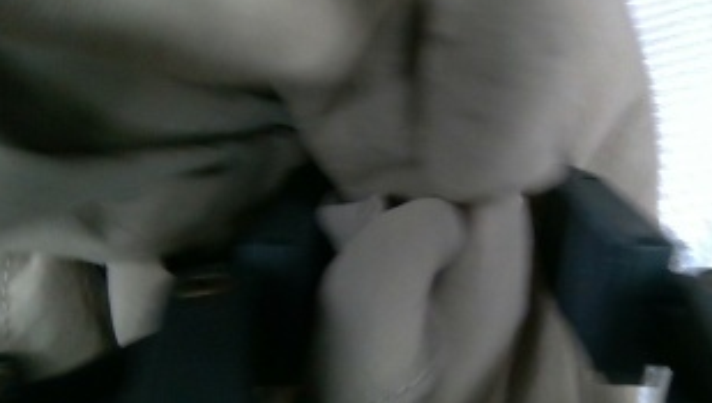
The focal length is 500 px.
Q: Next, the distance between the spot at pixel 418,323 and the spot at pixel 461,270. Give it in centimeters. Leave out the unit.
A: 1.5
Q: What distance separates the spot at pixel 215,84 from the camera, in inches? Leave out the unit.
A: 3.5
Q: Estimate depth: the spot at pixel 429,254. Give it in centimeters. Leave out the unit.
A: 8.7
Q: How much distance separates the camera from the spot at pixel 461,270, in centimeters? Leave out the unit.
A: 9.2
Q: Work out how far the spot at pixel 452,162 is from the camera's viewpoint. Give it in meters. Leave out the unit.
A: 0.091
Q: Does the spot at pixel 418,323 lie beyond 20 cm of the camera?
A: nope
